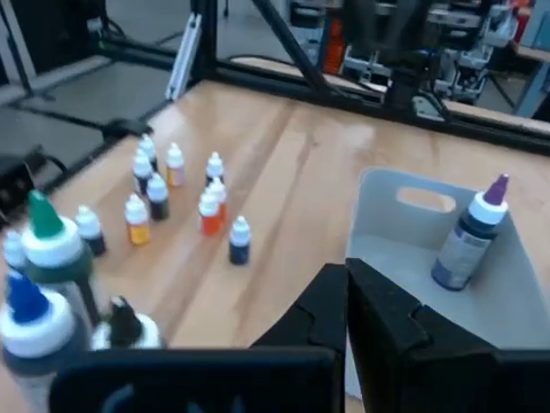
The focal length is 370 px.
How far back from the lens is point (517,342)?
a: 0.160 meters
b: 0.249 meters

b

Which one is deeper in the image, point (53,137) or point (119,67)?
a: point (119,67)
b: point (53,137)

a

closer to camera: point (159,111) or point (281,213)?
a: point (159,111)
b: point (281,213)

b

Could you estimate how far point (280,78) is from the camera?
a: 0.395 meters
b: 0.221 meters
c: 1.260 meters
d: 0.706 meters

d

